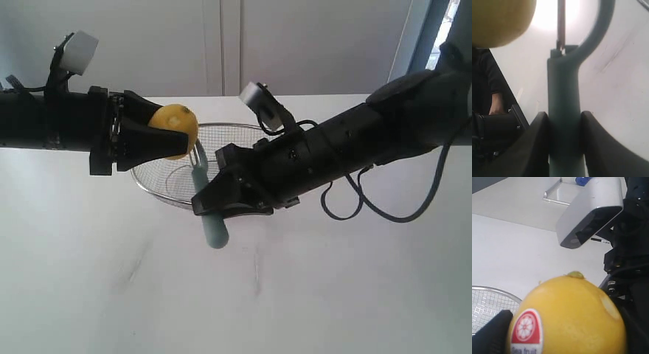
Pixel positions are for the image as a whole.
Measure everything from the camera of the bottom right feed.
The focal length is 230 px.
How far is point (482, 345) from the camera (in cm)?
8.2
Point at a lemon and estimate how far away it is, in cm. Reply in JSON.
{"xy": [573, 326], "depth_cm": 8.4}
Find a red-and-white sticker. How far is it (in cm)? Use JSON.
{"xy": [527, 342], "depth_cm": 8.4}
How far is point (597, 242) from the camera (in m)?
0.735
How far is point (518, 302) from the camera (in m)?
0.355
